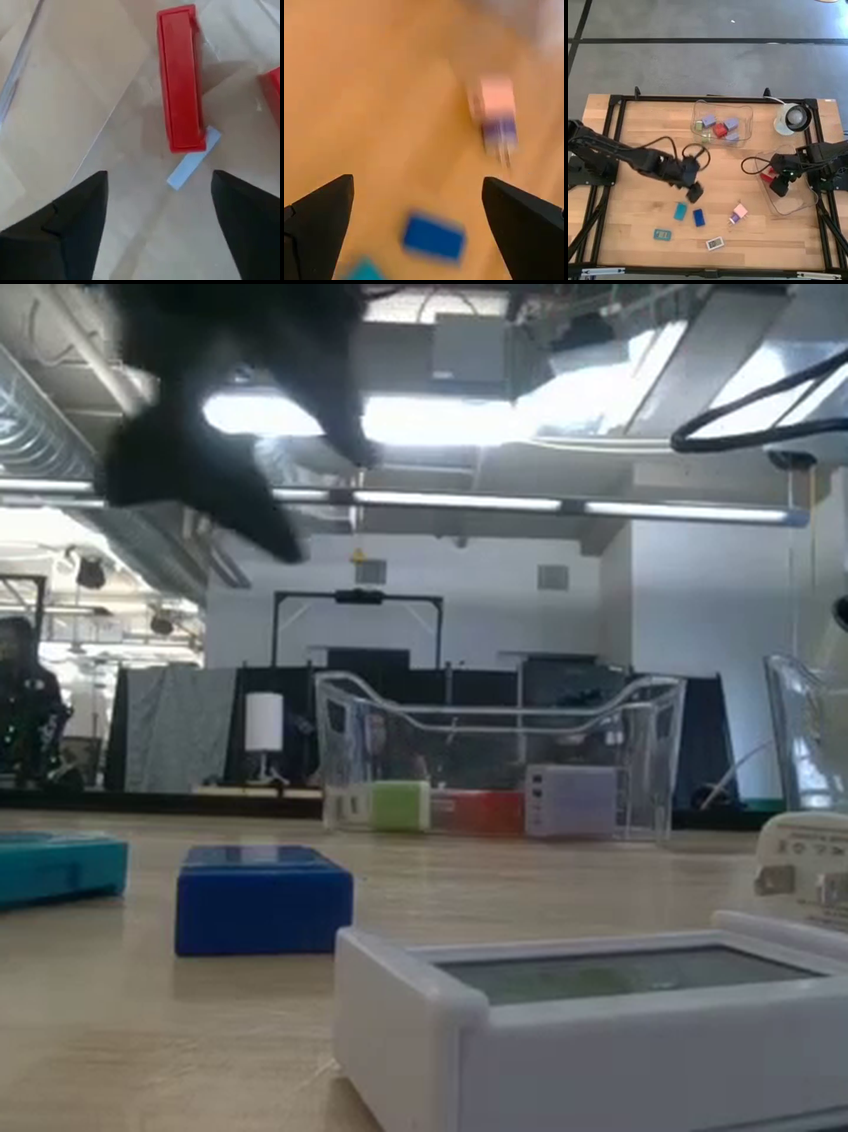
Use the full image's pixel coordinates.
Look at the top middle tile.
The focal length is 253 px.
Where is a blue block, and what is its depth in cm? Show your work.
Location: (433, 237)
Opposite edges: (428, 258), (440, 219)
Apparent size = sqrt((440 - 428)^2 + (258 - 219)^2) = 41 px
Physical size ≈ 4.0 cm
Distance from the camera = focal length * physical size / apparent size = 253 * 4.0 / 41 = 24.7 cm
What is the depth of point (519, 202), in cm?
7.9
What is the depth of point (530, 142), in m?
0.33
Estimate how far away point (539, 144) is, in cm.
33.6
